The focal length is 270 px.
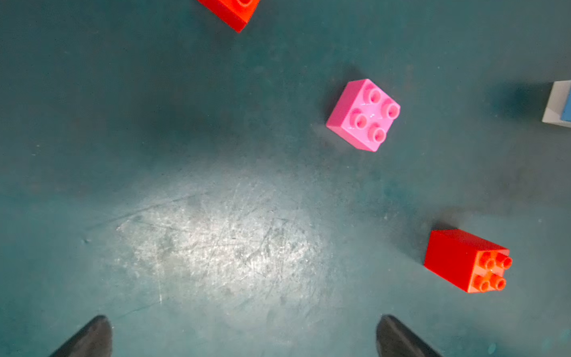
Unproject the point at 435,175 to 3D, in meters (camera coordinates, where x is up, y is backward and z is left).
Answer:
(0.002, -0.232, -0.114)

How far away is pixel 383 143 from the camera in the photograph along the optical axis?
8.20 inches

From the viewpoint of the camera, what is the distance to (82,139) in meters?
0.132

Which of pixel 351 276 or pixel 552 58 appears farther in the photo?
pixel 552 58

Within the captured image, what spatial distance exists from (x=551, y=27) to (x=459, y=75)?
0.298ft

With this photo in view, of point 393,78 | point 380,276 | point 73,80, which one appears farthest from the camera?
point 380,276

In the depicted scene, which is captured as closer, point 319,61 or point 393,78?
point 319,61

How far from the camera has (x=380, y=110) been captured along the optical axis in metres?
0.181

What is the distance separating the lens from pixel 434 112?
0.723 ft

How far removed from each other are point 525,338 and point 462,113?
0.826ft

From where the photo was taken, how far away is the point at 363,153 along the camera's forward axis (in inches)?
8.00

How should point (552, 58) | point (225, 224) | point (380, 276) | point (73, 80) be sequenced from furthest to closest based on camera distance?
point (552, 58)
point (380, 276)
point (225, 224)
point (73, 80)

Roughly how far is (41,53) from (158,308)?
0.151m

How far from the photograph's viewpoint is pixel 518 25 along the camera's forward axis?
23.5cm

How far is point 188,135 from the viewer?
15.4 cm

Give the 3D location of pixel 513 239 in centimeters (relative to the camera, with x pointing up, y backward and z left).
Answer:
(-5.3, -28.2, -20.4)

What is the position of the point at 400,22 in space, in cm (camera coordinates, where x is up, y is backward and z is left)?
(9.7, -19.5, -7.3)

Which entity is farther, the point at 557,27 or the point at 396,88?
the point at 557,27

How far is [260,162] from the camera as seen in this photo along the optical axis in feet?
0.571

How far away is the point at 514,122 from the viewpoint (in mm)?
253

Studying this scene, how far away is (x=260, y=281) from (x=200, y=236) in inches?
2.13

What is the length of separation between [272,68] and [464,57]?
148 mm

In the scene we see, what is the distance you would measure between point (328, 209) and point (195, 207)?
0.311 ft
